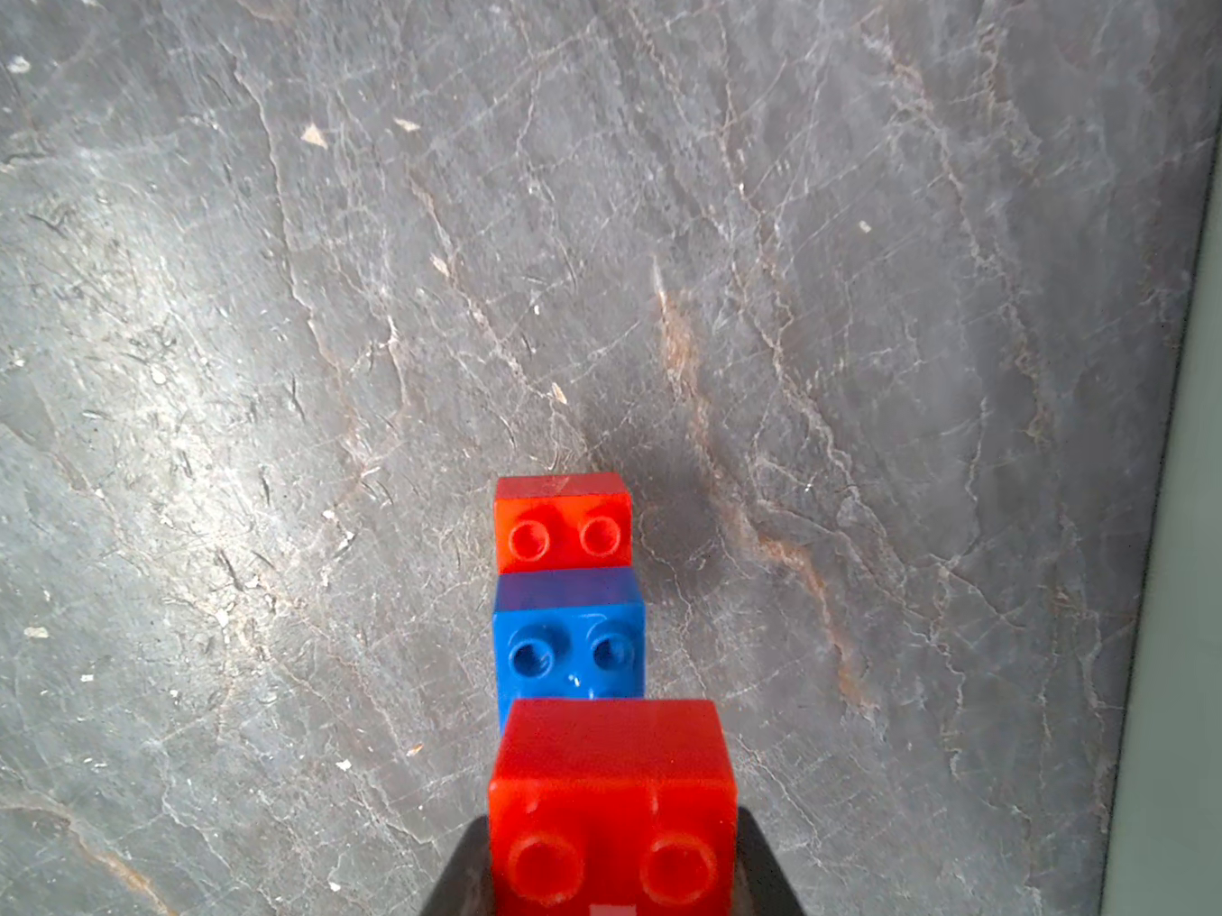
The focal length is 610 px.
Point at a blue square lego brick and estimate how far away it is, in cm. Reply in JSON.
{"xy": [569, 618], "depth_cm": 12.9}
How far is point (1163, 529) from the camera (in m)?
0.221
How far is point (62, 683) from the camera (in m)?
0.194
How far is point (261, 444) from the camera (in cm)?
18.0
